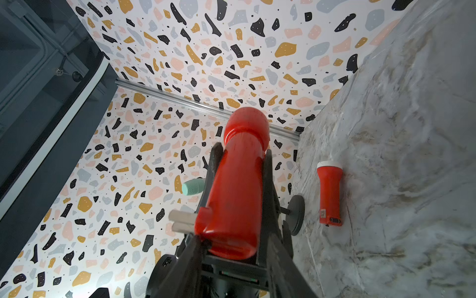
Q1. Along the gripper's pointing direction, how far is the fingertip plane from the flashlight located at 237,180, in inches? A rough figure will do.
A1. Approximately 1 in.

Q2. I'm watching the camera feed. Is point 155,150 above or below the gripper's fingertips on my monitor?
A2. Above.

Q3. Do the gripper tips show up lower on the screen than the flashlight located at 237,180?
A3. Yes.

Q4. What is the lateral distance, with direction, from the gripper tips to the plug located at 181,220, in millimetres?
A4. Left by 33 mm.

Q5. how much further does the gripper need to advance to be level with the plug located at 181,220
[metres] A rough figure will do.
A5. Approximately 0.01 m.

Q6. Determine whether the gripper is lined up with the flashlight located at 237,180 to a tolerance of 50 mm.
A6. Yes.

